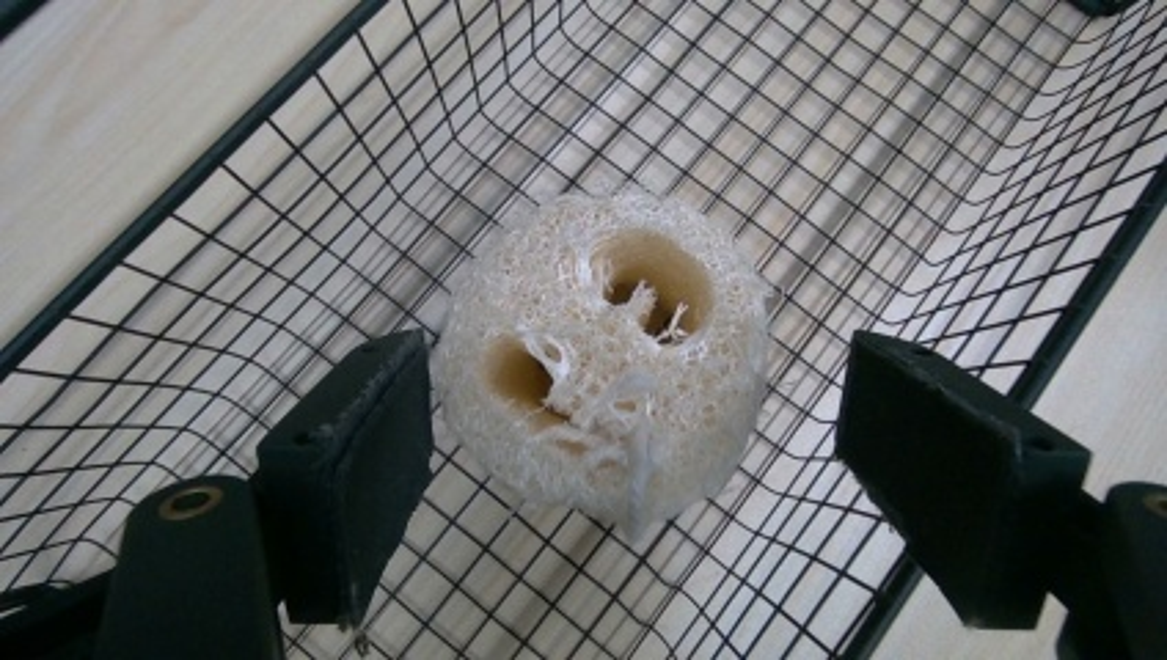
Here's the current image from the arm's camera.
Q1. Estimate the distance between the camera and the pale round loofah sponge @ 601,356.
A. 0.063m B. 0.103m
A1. B

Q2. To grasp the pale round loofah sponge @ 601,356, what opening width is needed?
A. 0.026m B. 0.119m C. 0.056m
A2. C

